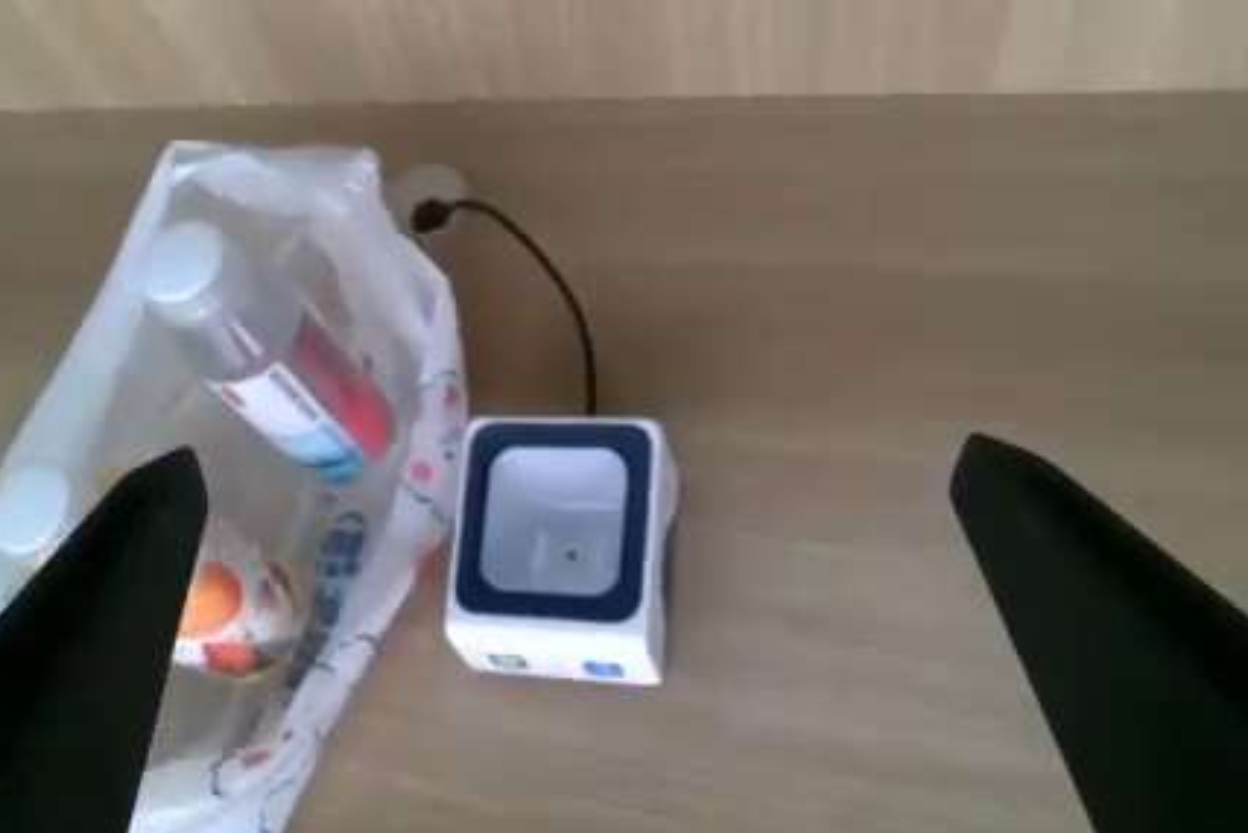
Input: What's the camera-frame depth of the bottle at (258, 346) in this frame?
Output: Around 0.392 metres.
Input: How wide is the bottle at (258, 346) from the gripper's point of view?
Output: roughly 0.053 metres
